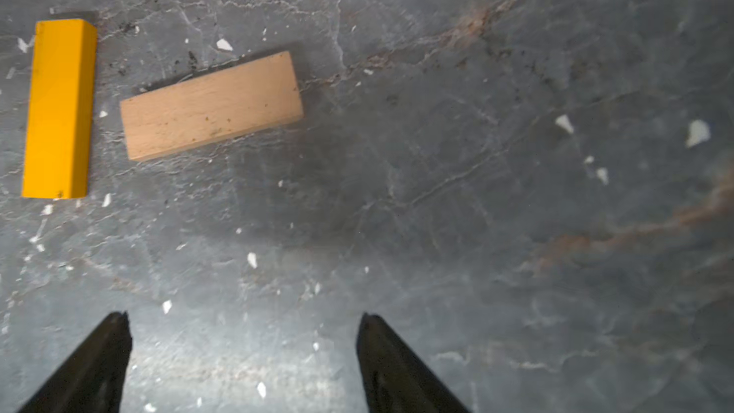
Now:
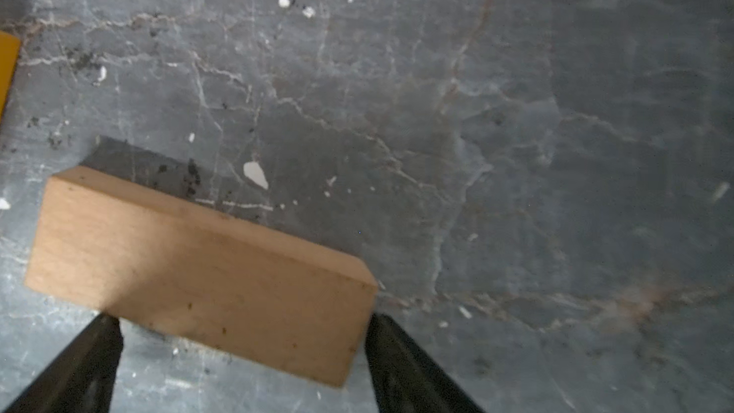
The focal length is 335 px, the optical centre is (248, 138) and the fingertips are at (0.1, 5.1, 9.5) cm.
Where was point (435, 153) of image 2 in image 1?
out of view
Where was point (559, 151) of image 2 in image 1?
out of view
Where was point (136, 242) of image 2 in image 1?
[170, 104]
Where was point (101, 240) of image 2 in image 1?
[155, 112]
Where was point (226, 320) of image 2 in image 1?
[227, 114]
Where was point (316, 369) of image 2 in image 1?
[283, 109]
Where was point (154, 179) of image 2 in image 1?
[174, 69]
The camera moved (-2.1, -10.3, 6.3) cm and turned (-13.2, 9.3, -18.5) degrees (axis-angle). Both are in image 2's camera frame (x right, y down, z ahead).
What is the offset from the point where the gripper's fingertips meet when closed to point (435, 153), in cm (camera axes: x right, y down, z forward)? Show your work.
Same point in image 1: out of view, so can't triangulate
Estimated depth: about 9.9 cm
Right of the camera = (x - centre x) * depth / focal length = (435 - 248) * 9.9 / 335 = 5.5 cm
Down from the camera = (y - centre y) * depth / focal length = (153 - 138) * 9.9 / 335 = 0.4 cm
From the fingertips = (right, down, depth) - fingertips = (5.5, 0.4, 9.9) - (0.1, 5.1, 9.5) = (5.4, -4.7, 0.4) cm
Would closing now pinch that exact spot? no
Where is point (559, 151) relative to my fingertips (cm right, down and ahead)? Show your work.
Same point in image 1: out of view, so can't triangulate
Estimated depth: about 9.9 cm
Right of the camera = (x - centre x) * depth / focal length = (559 - 248) * 9.9 / 335 = 9.2 cm
Down from the camera = (y - centre y) * depth / focal length = (151 - 138) * 9.9 / 335 = 0.4 cm
From the fingertips = (right, down, depth) - fingertips = (9.2, 0.4, 9.9) - (0.1, 5.1, 9.5) = (9.1, -4.7, 0.4) cm
Would closing now pinch that exact spot? no
